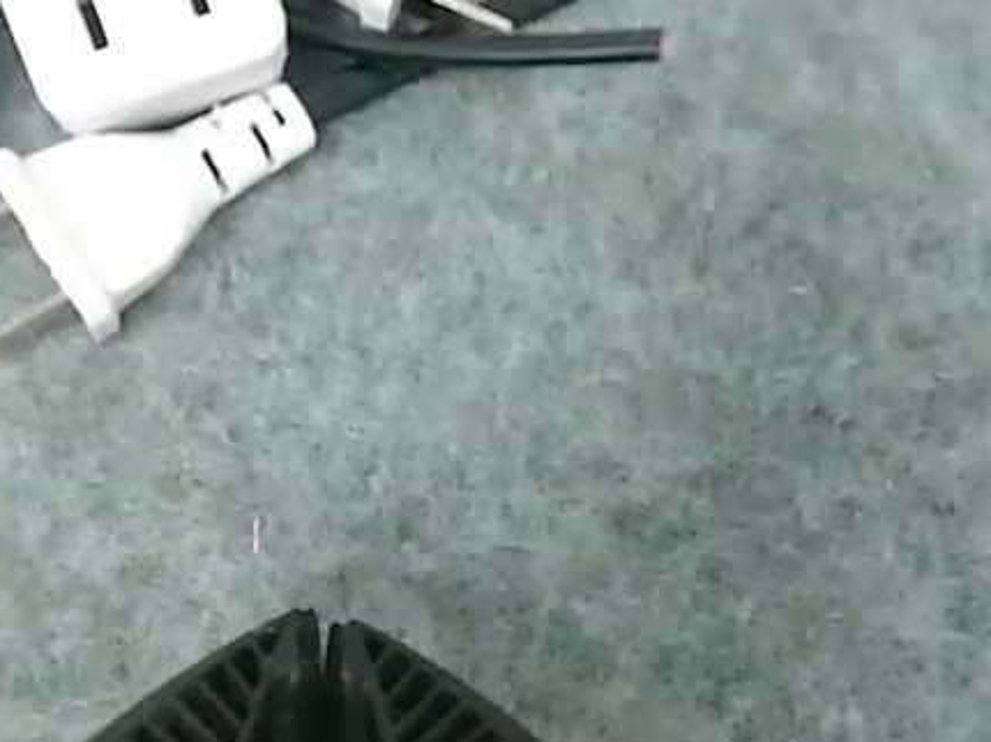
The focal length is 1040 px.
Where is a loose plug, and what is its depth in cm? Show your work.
Pixel: (118, 203)
Edges: (92, 137), (130, 301)
Apparent span = sqrt((130 - 92)^2 + (301 - 137)^2) = 168 px
Actual span: about 2.0 cm
Distance from the camera = focal length * actual span / apparent span = 1040 * 2.0 / 168 = 12.4 cm
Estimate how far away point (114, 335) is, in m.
0.136
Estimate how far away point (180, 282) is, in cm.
13.7
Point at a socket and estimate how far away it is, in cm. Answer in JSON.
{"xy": [130, 17], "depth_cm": 12.0}
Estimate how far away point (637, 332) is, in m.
0.146
